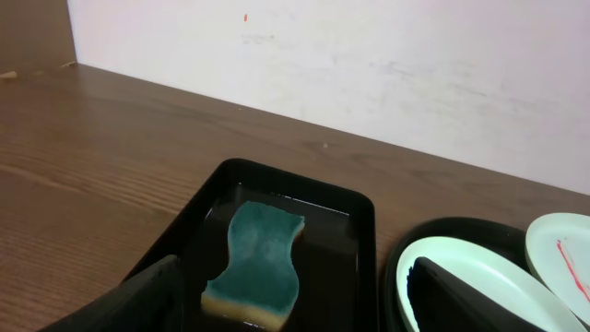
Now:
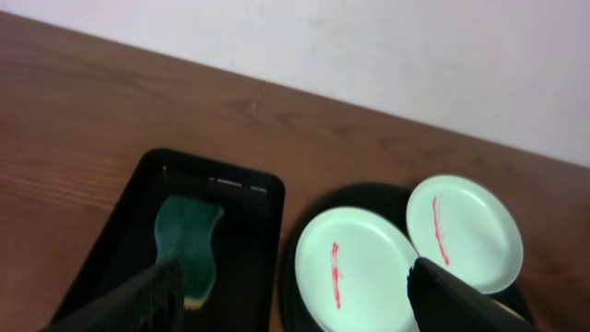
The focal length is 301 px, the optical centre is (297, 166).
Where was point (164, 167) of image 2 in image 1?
[239, 182]
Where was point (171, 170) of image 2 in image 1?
[244, 186]
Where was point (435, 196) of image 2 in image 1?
[559, 239]
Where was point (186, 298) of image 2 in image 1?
[264, 309]
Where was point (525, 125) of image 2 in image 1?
out of view
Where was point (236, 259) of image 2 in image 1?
[320, 281]
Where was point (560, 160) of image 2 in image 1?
out of view
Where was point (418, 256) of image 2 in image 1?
[567, 306]
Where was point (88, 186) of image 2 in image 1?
[162, 193]
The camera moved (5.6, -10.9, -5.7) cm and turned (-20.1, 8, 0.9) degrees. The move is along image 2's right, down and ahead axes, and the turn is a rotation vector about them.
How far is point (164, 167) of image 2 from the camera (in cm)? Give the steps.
In image 1: (239, 182)
Lens distortion: small
Without the rotation = (239, 182) rotated by (20.1, -8, -0.9) degrees = (189, 73)
Disparity in y = 73 − 167 = -94 px
Pixels from centre = 73 − 166 = -93 px
Depth = (focal length × move down − pixels from centre × move ahead) / disparity = (301 × (-10.9) − (-93) × (-5.7)) / (-94) = (-3280.9 − 530.1) / (-94) = -3811 / (-94) = 40.5 cm
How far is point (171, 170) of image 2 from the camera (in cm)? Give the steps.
In image 1: (244, 186)
Lens distortion: small
Without the rotation = (244, 186) rotated by (20.1, -8, -0.9) degrees = (195, 78)
Disparity in y = 78 − 170 = -92 px
Pixels from centre = 78 − 166 = -88 px
Depth = (focal length × move down − pixels from centre × move ahead) / disparity = (301 × (-10.9) − (-88) × (-5.7)) / (-92) = (-3280.9 − 501.6) / (-92) = -3782.5 / (-92) = 41.1 cm
